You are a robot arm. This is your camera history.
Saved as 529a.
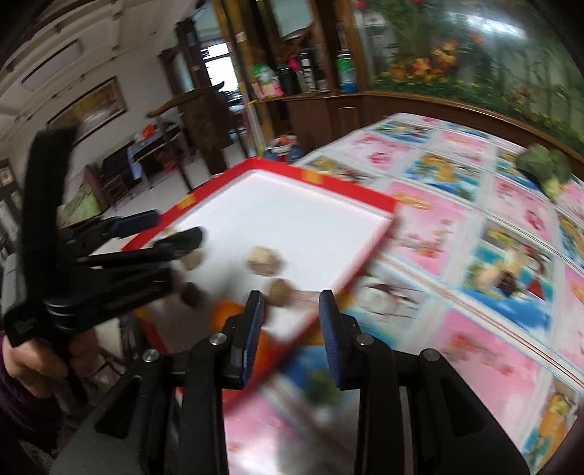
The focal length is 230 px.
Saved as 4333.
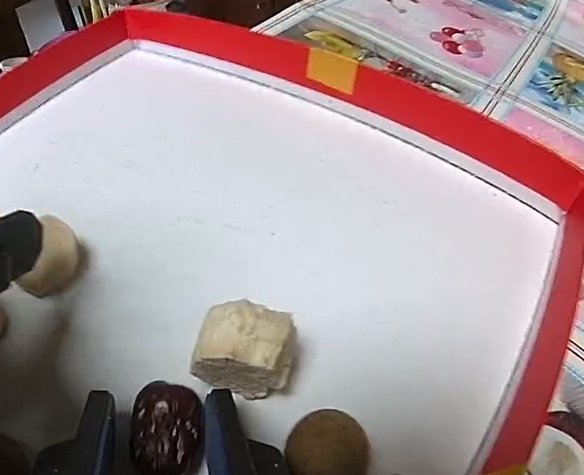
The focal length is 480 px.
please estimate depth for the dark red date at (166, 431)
4.2 inches
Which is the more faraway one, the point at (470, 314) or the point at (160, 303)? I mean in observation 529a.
the point at (160, 303)
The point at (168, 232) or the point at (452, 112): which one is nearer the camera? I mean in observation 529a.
the point at (168, 232)
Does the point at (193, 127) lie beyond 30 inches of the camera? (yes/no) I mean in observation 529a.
yes
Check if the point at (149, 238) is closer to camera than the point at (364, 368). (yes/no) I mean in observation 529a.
no
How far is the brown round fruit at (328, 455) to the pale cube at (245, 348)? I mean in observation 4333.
1.3 inches
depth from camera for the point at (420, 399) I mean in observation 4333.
5.3 inches
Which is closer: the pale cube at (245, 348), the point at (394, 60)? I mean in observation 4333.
the pale cube at (245, 348)
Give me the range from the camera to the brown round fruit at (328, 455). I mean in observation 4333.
4.1 inches
